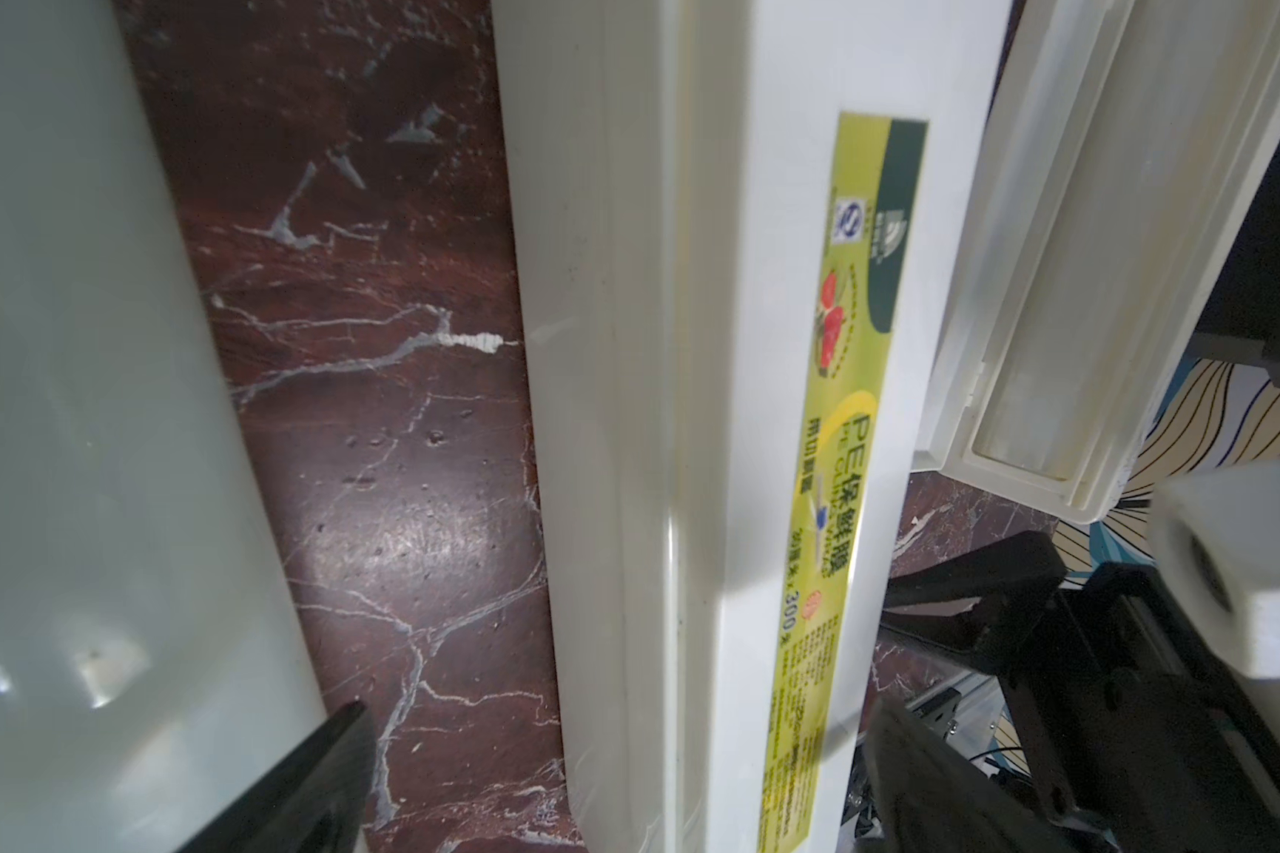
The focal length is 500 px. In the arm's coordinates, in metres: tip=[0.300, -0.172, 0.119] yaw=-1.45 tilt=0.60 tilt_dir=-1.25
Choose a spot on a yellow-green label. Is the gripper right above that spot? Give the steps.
Yellow-green label: at (879, 143)
Going straight down, the gripper lands at: (457, 504)
Offset right in the picture: about 0.059 m
Offset up in the picture: about 0.096 m
Picture right, in the arm's axes = (cos(yaw), sin(yaw)) = (cos(-1.45), sin(-1.45)) = (0.121, -0.993)
Picture up, in the arm's axes = (-sin(yaw), cos(yaw)) = (0.993, 0.121)
Move = offset right * picture right + offset up * picture up = 0.059 * (0.121, -0.993) + 0.096 * (0.993, 0.121) = (0.102, -0.047) m
Target = tip + move = (0.300, -0.172) + (0.102, -0.047) = (0.402, -0.219) m
Distance to move = sqrt(0.102^2 + (-0.047)^2) = 0.112 m
Lined up (within 0.02 m)? 0.112 >= 0.02, so no
